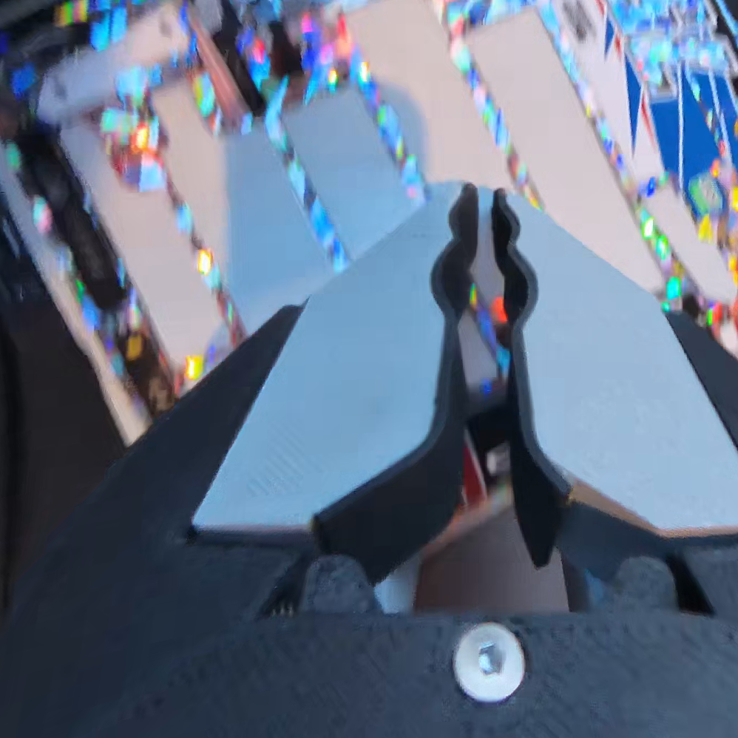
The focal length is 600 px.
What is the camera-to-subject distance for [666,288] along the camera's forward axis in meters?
0.147

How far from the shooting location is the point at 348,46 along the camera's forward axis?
14.2cm

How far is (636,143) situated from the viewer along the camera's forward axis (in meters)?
0.141

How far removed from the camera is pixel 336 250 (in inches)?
5.94

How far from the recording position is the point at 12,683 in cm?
6.6

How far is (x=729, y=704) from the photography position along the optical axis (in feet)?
0.159

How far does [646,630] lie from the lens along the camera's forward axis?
54 millimetres
